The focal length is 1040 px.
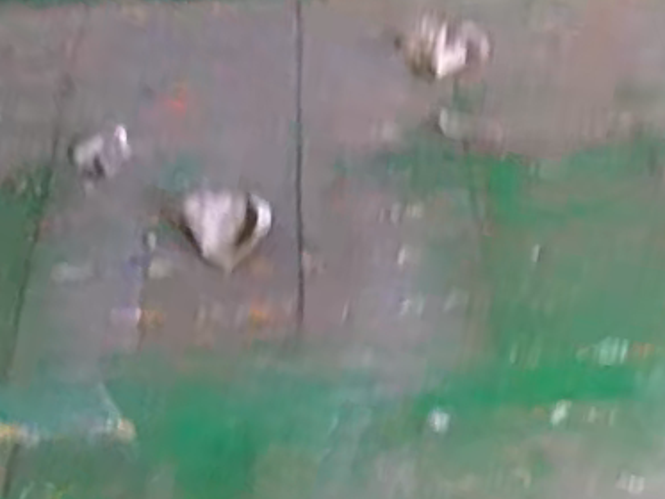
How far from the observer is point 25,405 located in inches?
27.87

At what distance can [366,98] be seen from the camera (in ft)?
3.134

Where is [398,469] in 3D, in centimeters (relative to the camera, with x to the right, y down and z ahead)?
(4.2, 14.2, 66.5)

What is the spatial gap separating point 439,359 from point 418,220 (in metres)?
0.141

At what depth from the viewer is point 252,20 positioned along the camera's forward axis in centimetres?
106.9

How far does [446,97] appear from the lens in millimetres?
951

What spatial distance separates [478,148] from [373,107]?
0.349 feet

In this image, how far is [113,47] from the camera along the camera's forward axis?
1.031m

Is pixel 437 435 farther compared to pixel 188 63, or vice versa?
pixel 188 63

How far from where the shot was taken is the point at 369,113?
940 mm

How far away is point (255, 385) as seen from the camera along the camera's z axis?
71.7cm

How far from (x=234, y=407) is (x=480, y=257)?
0.752ft

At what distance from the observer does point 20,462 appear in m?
0.669

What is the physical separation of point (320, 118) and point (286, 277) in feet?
0.668

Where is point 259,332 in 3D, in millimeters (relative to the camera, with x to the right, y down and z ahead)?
(-53, 60, 753)

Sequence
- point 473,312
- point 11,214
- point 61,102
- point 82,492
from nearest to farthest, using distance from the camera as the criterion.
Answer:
point 82,492 → point 473,312 → point 11,214 → point 61,102

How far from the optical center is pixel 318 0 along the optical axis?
1095 millimetres

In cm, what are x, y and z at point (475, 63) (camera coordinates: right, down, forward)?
(13.0, -17.0, 98.5)

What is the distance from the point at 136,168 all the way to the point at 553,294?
36.2cm

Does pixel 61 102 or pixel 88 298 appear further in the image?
pixel 61 102

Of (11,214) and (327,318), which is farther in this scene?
(11,214)

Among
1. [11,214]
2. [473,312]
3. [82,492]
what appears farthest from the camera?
[11,214]

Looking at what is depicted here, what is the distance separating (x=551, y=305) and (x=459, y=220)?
10.9 centimetres
